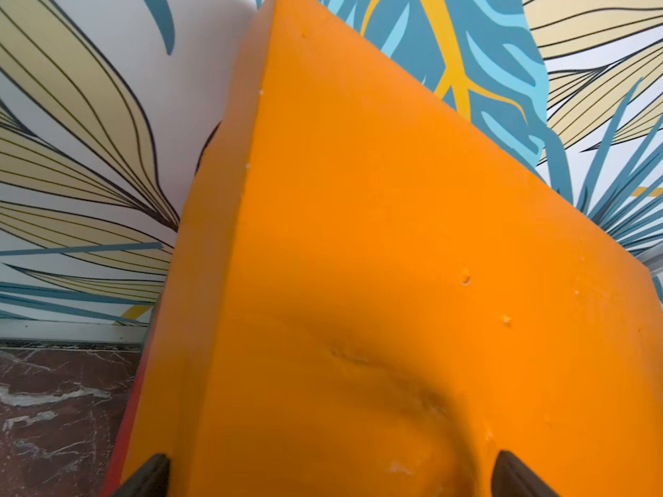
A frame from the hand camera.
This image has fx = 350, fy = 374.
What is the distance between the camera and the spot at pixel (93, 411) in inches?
14.1 inches, roughly.

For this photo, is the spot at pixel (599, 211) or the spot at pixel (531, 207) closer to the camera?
The spot at pixel (531, 207), it seems.

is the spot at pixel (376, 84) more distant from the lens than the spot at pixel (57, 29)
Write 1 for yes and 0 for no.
0

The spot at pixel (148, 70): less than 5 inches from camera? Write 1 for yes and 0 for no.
0

